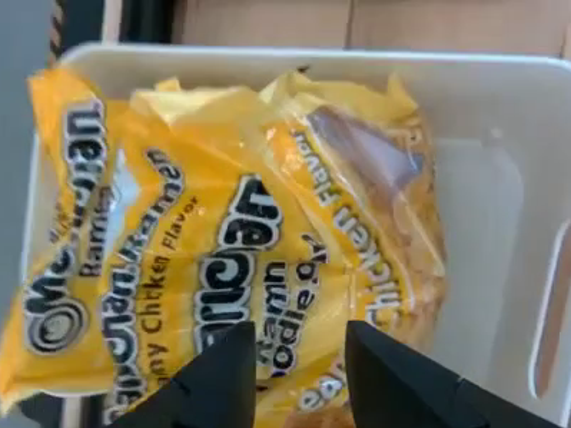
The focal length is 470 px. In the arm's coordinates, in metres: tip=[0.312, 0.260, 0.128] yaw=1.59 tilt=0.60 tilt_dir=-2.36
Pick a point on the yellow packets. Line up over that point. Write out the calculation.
Yellow packets: at (223, 244)
Where the gripper would land: (332, 334)
Offset right in the image ≈ -0.028 m
Offset up in the image ≈ 0.027 m
Image right, in the arm's axes = (cos(yaw), sin(yaw)) = (cos(1.59), sin(1.59)) = (-0.019, 1.000)
Image up, in the arm's axes = (-sin(yaw), cos(yaw)) = (-1.000, -0.019)
Move = offset right × image right + offset up × image up = -0.028 × (-0.019, 1.000) + 0.027 × (-1.000, -0.019) = (-0.026, -0.029) m
Target = tip + move = (0.312, 0.260) + (-0.026, -0.029) = (0.286, 0.231) m
Length of the move = √((-0.026)² + (-0.029)²) = 0.039 m
Lined up before the move (within 0.02 m)? 0.039 ≥ 0.02, so no
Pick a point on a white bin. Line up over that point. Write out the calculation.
White bin: at (537, 186)
Where the gripper would land: (332, 334)
Offset right in the image ≈ 0.063 m
Offset up in the image ≈ 0.058 m
Image right, in the arm's axes = (cos(yaw), sin(yaw)) = (cos(1.59), sin(1.59)) = (-0.019, 1.000)
Image up, in the arm's axes = (-sin(yaw), cos(yaw)) = (-1.000, -0.019)
Move = offset right × image right + offset up × image up = 0.063 × (-0.019, 1.000) + 0.058 × (-1.000, -0.019) = (-0.059, 0.062) m
Target = tip + move = (0.312, 0.260) + (-0.059, 0.062) = (0.253, 0.322) m
Length of the move = √((-0.059)² + 0.062²) = 0.086 m
Lined up before the move (within 0.02 m)? 0.086 ≥ 0.02, so no
